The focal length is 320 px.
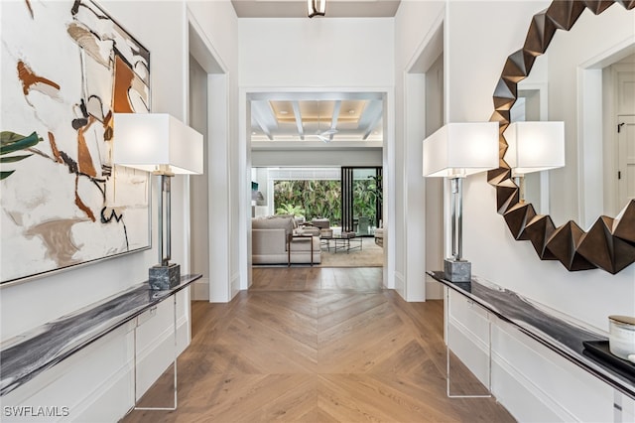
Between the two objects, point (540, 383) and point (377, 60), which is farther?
point (377, 60)

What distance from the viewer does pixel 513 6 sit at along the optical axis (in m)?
1.75

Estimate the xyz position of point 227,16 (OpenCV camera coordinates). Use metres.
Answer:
(-1.08, -2.36, 3.83)

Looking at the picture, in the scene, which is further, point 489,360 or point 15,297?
point 489,360

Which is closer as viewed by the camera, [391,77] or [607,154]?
[607,154]

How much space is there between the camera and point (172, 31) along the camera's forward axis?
238 centimetres

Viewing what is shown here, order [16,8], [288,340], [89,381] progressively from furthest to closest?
1. [288,340]
2. [89,381]
3. [16,8]

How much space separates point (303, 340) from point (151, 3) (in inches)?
107

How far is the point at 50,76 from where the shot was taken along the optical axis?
4.11 feet

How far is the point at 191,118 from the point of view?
4.07 meters

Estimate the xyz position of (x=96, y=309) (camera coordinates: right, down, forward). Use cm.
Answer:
(-100, 44, 143)

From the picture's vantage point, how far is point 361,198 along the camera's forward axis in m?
11.1

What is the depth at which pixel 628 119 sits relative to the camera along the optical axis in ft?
3.53

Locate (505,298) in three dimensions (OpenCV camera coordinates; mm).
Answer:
(970, 448, 1636)

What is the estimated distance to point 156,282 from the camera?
183 centimetres

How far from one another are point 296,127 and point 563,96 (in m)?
7.92

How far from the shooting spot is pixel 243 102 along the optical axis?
4.29 meters

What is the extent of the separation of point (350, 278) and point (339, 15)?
374cm

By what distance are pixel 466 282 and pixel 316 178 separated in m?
9.68

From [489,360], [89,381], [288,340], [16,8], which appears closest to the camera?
[16,8]

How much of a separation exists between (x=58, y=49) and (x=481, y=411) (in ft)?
8.85

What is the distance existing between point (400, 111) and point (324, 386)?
325 centimetres

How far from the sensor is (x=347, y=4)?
4031mm
